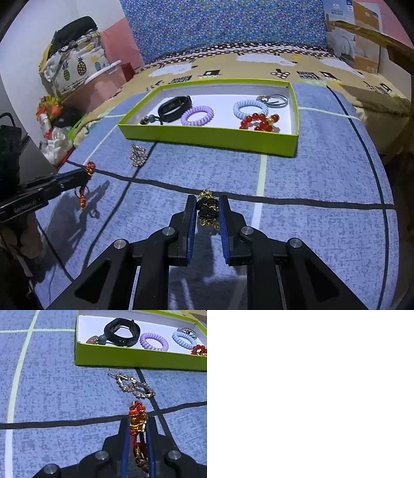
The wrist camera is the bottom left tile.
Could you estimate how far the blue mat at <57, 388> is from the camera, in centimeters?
18.3 centimeters
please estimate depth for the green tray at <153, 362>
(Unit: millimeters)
219 millimeters
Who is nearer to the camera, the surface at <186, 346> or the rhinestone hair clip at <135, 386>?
the rhinestone hair clip at <135, 386>
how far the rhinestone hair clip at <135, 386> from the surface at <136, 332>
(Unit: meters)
0.108 meters
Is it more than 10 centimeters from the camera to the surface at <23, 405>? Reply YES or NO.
YES
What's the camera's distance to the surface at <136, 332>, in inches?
10.1 inches
